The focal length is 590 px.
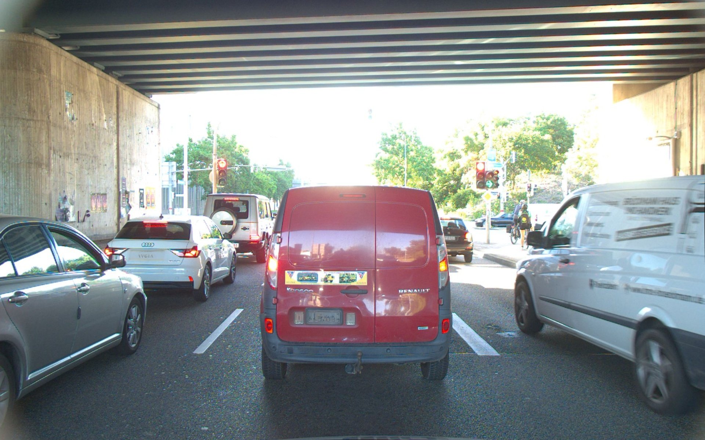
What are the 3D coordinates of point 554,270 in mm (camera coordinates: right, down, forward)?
(2341, 621, 7082)

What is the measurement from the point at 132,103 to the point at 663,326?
633 inches

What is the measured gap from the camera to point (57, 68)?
12.8 meters

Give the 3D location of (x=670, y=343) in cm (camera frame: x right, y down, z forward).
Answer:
(249, 97, 473)

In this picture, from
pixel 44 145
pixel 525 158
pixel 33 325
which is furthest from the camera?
pixel 525 158

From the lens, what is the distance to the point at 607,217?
5.94m

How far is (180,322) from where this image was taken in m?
8.20

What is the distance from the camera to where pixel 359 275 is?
5.04 m

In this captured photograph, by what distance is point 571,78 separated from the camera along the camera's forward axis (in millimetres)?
18215

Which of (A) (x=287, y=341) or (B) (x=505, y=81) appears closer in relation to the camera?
(A) (x=287, y=341)

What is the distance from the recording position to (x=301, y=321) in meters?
5.01

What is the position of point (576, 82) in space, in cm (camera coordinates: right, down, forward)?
(665, -391, 1808)

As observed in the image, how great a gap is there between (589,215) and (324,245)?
9.73ft

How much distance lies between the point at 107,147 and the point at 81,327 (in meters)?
11.7

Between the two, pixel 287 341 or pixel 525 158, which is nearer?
pixel 287 341

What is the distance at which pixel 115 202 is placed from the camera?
16.2 meters

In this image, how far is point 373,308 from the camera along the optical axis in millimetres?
5061

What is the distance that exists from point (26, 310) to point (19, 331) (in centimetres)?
16

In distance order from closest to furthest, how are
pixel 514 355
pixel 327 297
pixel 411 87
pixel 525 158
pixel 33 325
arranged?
1. pixel 33 325
2. pixel 327 297
3. pixel 514 355
4. pixel 411 87
5. pixel 525 158

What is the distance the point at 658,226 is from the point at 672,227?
208 mm

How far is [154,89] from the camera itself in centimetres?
1881

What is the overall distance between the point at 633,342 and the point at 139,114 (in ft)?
53.1

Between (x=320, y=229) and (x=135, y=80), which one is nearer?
(x=320, y=229)
